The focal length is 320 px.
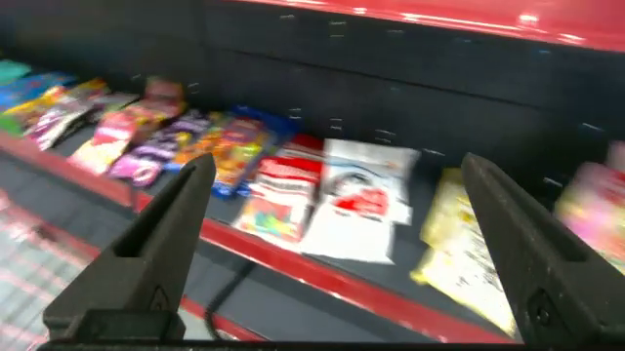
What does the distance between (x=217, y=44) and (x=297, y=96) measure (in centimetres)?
20.5

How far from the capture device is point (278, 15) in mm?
576

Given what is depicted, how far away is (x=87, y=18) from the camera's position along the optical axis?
0.807 meters

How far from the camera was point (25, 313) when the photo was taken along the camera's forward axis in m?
0.950

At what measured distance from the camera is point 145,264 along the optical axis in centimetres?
7.6

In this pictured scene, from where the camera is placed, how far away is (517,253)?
91mm

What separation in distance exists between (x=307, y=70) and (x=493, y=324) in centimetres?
52.9

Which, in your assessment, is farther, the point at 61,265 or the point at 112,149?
the point at 61,265

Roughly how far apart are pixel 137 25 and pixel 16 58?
27.21 inches

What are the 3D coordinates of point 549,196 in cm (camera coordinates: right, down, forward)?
(44.6, 3.6, 60.1)

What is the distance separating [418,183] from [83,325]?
63.1 cm

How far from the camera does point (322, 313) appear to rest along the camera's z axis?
34.21 inches

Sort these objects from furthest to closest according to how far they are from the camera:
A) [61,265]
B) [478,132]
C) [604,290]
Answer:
[61,265], [478,132], [604,290]

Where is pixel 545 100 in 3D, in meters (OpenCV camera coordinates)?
(0.367, -0.121, 0.503)

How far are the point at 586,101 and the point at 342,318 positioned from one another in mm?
704

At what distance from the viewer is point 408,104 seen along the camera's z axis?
604 mm

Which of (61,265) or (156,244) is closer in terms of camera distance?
(156,244)

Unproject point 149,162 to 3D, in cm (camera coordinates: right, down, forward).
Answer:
(-33.8, -3.1, 66.7)

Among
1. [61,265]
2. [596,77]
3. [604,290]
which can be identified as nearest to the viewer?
[604,290]

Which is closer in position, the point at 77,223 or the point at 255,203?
the point at 255,203

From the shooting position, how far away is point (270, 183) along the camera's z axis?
59.0cm

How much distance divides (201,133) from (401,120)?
1.413ft

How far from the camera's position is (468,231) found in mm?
514
